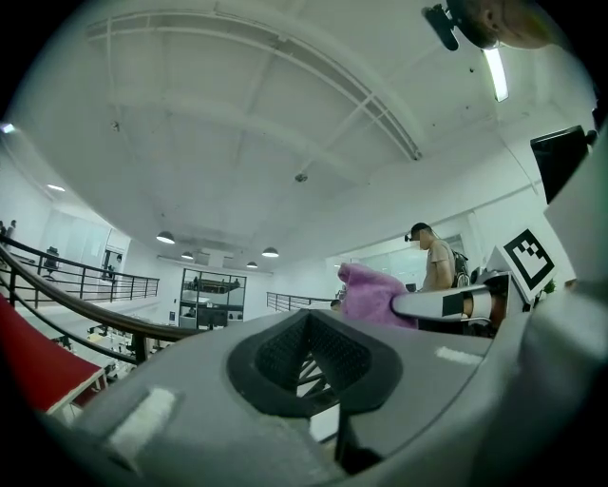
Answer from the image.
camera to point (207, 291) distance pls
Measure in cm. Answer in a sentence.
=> The estimated depth of point (207, 291) from the camera is 634.9 centimetres.
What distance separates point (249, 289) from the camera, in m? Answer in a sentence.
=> The camera sees point (249, 289) at a depth of 7.420 metres.
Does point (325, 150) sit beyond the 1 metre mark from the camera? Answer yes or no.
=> yes
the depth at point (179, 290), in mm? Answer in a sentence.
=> In camera coordinates, point (179, 290) has a depth of 5425 millimetres.
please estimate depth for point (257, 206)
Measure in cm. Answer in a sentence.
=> Measured from the camera, point (257, 206) is 407.8 centimetres away.
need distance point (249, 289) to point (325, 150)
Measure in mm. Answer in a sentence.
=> The direct distance between point (249, 289) and point (325, 150) works out to 7584 millimetres.
